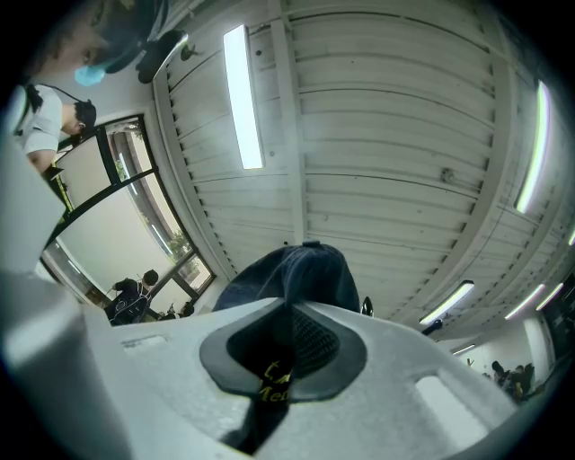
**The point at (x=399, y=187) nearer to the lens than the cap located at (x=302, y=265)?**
nope

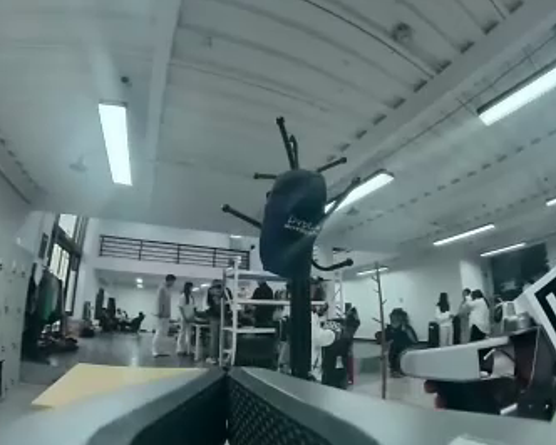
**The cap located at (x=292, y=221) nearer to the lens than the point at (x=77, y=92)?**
yep

